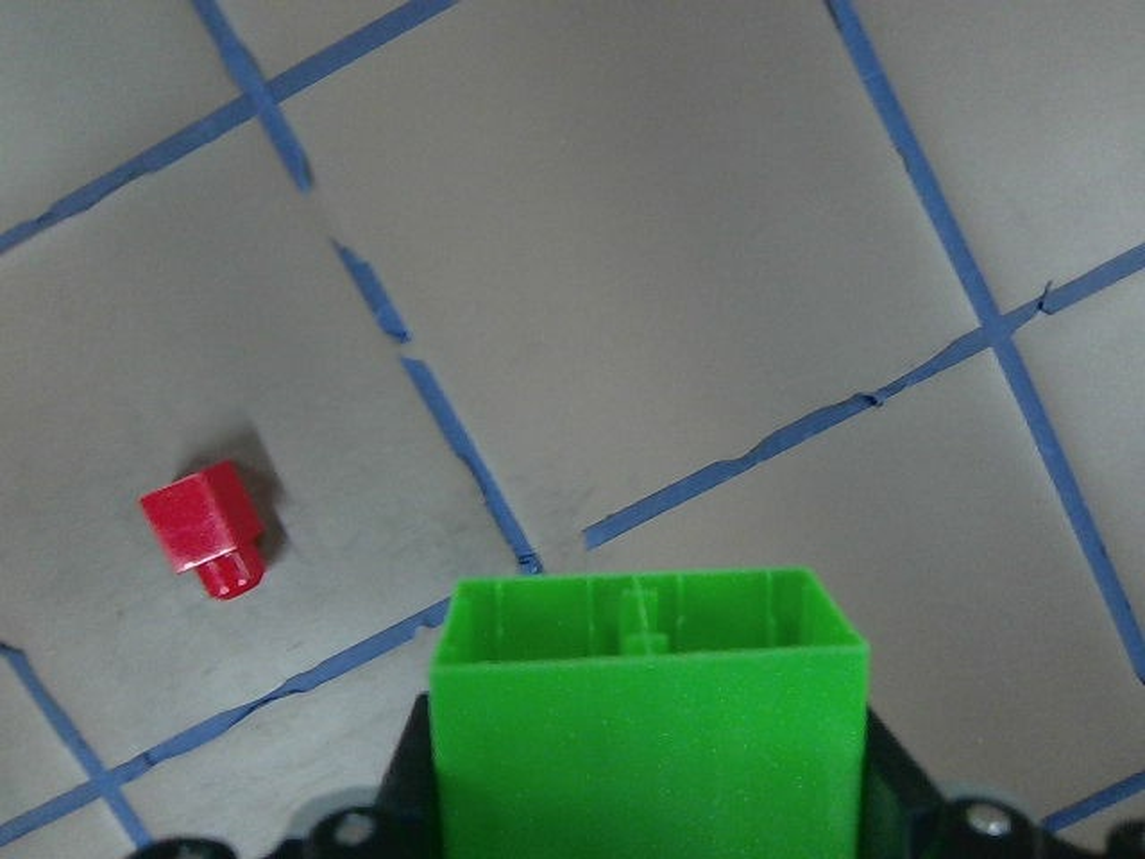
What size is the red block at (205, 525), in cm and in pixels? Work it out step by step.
True size ≈ 5.6 cm
Edge pixels: (184, 479), (238, 594)
Size in pixels = √((238 − 184)² + (594 − 479)²) = 127 px
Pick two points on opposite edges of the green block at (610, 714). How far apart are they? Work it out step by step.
True size ≈ 6.2 cm
Edge pixels: (432, 714), (865, 714)
Size in pixels = 865 − 432 = 433 px
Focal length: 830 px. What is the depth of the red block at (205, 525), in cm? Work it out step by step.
Depth = focal length × true size ÷ size in pixels = 830 × 5.6 ÷ 127 = 36.6 cm
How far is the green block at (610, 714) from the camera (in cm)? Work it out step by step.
Depth = focal length × true size ÷ size in pixels = 830 × 6.2 ÷ 433 = 11.9 cm
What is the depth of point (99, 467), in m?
0.380
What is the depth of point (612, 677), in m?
0.116
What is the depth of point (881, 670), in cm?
39.7
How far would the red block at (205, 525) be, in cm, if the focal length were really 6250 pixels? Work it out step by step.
Depth = focal length × true size ÷ size in pixels = 6250 × 5.6 ÷ 127 = 275.6 cm
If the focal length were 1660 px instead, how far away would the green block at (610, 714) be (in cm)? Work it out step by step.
Depth = focal length × true size ÷ size in pixels = 1660 × 6.2 ÷ 433 = 23.8 cm
